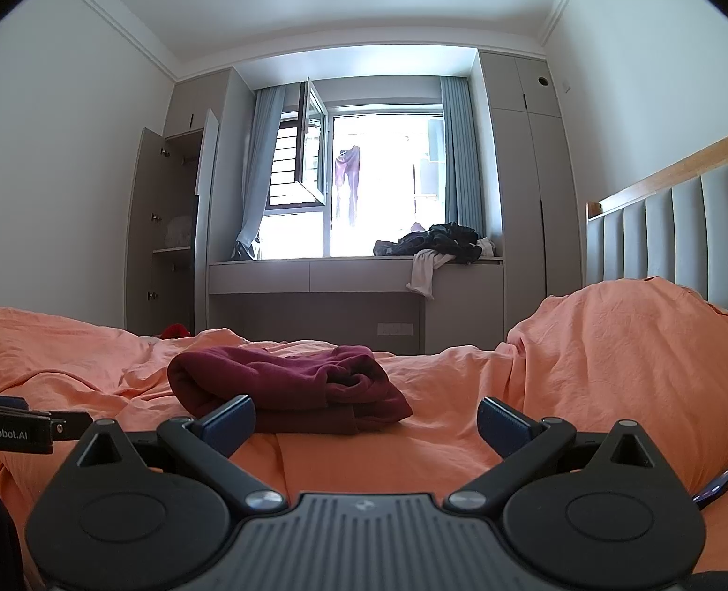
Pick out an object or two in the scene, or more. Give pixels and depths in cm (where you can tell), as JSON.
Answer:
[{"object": "phone", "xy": [716, 489]}, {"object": "grey padded headboard", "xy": [667, 234]}, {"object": "covered pillow mound", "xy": [620, 336], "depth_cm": 45.8}]

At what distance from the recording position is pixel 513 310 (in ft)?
6.335

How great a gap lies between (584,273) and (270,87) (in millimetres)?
2828

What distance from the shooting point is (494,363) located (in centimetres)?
53.0

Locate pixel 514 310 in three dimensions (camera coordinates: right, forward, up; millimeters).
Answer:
(894, 1930, -83)

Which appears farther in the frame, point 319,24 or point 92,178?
point 319,24

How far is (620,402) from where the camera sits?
317 millimetres

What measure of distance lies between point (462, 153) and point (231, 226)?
5.932 ft

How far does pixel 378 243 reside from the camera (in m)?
2.195

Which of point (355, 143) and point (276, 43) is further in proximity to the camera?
point (355, 143)

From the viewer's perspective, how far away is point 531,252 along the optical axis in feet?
6.314

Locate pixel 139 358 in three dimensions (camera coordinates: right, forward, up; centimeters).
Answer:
(-63.2, 82.2, -16.6)

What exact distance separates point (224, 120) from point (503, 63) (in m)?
2.063

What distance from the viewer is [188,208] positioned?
8.498 ft

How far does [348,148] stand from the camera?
2935mm

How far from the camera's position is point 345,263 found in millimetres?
2053

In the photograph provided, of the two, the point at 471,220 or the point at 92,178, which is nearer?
the point at 92,178

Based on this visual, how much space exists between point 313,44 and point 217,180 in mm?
1246
